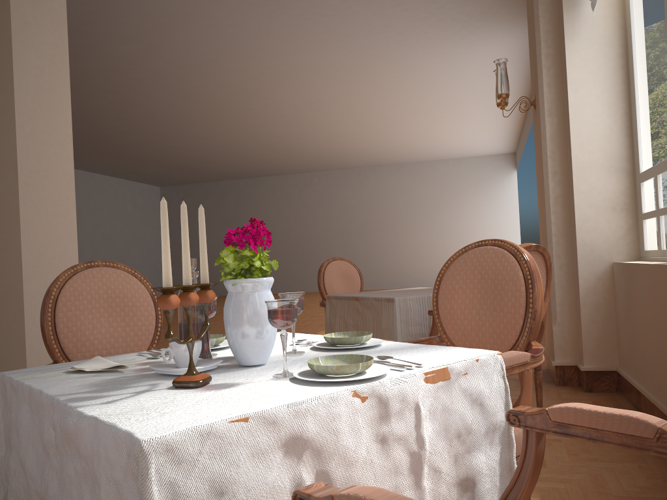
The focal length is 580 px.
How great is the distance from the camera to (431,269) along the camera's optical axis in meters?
18.3

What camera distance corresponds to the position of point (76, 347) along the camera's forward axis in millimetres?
1804

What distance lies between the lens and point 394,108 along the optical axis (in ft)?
38.7

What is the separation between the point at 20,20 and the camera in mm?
4734

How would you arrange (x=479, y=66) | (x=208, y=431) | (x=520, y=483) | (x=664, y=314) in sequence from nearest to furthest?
(x=208, y=431)
(x=520, y=483)
(x=664, y=314)
(x=479, y=66)

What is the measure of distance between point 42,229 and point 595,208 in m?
4.25

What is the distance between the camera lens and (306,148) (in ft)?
50.2

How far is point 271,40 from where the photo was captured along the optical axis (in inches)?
312

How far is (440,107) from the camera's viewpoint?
11.9 m

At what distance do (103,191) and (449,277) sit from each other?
17560 mm

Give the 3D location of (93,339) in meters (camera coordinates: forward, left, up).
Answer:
(1.84, 0.77, -0.26)

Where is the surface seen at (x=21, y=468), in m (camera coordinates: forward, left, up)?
(1.10, 0.59, -0.40)

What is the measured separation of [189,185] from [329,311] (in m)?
17.7

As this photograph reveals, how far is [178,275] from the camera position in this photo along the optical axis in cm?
2058

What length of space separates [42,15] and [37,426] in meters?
5.00

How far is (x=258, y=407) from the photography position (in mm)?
820

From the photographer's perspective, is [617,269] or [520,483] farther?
[617,269]

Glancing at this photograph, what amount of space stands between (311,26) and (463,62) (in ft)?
9.61

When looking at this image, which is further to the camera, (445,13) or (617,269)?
(445,13)

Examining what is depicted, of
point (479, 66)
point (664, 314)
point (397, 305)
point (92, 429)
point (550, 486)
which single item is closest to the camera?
point (92, 429)

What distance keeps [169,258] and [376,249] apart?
704 inches

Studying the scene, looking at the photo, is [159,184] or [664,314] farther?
[159,184]

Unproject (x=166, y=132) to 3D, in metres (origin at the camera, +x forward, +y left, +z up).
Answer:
(12.80, 3.70, 2.76)
